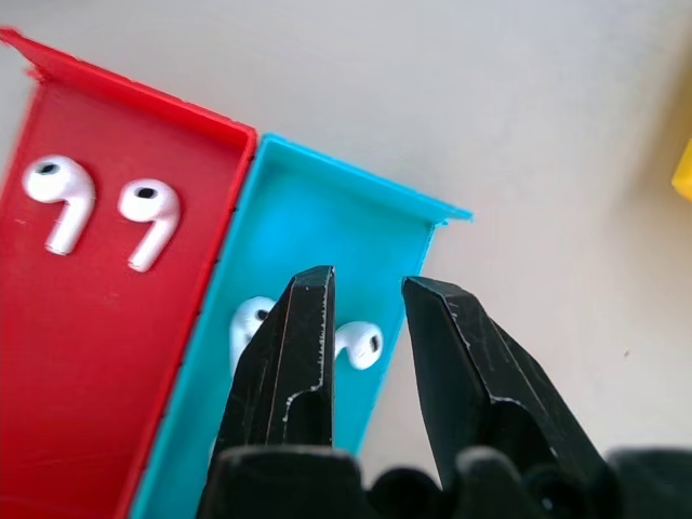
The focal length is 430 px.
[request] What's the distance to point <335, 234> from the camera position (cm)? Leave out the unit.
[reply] 16.3
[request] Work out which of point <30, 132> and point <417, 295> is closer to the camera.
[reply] point <417, 295>
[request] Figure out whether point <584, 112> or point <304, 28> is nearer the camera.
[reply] point <304, 28>
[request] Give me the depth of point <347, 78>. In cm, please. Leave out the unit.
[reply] 16.2
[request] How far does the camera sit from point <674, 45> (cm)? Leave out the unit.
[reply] 18.5
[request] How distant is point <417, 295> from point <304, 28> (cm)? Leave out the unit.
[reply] 11.7
